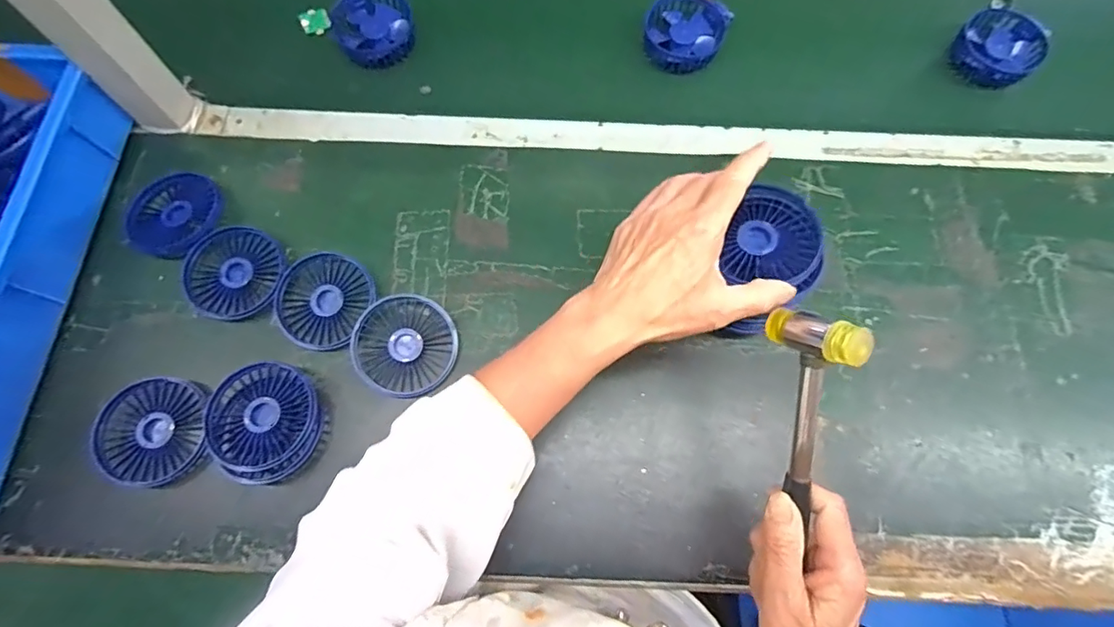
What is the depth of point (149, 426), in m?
0.427
